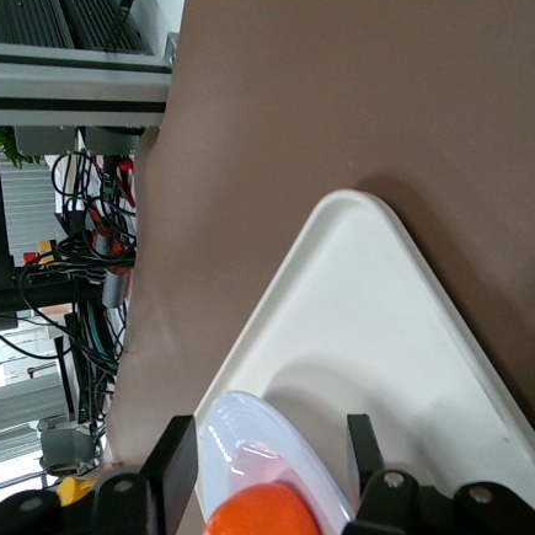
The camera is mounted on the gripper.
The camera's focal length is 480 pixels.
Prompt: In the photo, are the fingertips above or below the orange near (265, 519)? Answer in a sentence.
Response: The fingertips appear above the orange near (265, 519) in the photo.

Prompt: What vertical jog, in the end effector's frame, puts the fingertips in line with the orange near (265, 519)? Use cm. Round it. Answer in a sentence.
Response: The gripper's vertical error to the orange near (265, 519), expressed in its own frame, is 8 centimeters down.

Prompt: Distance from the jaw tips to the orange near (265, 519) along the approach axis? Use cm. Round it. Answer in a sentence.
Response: Measured along the approach axis, the fingertips are short of the orange near (265, 519) by 7 centimeters.

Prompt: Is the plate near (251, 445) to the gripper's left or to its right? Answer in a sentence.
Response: In the photo, the plate near (251, 445) is found to the left of the gripper.

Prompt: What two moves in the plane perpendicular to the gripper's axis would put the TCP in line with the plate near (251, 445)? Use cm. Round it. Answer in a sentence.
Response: The sideways and vertical offset from the gripper's axis to the plate near (251, 445) is 2 centimeters left and 5 centimeters down.

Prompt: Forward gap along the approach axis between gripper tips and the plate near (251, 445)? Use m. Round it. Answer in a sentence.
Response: Along the tool axis, the plate near (251, 445) sits beyond the tool tip by 0.09 meters.

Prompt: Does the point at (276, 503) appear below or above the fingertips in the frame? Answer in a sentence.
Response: The point at (276, 503) appears below the fingertips in the frame.

